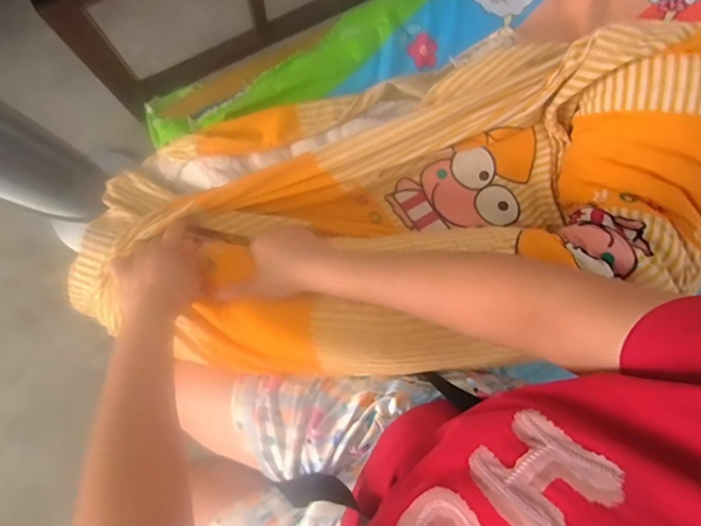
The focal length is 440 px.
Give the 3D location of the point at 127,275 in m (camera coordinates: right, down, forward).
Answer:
(-0.249, 0.014, 0.477)

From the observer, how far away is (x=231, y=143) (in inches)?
24.43

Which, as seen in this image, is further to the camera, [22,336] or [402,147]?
[22,336]

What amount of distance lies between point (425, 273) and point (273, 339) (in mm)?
193

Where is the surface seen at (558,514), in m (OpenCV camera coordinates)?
(0.103, 0.126, 0.226)

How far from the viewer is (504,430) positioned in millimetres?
287

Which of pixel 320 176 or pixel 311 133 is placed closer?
pixel 320 176

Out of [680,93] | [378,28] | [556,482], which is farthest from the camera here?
[378,28]

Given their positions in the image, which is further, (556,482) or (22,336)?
(22,336)

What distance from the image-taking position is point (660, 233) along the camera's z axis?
0.478 meters

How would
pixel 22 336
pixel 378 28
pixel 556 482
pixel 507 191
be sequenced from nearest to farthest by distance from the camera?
pixel 556 482 < pixel 507 191 < pixel 378 28 < pixel 22 336

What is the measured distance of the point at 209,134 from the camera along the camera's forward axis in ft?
2.037

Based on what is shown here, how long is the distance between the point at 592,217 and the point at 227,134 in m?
0.485

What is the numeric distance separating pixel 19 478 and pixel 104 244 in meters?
1.020

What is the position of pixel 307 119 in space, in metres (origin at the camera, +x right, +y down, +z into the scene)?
(-0.064, -0.209, 0.634)

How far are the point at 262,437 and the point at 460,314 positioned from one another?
12.17 inches

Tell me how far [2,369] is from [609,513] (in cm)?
147.4

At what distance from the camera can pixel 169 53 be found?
4.571ft

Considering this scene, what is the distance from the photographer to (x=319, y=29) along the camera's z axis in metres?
0.713

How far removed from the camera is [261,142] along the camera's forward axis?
0.622 m

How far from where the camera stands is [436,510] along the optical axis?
0.275 m

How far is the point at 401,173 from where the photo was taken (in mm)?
580

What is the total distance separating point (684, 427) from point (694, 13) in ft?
2.678
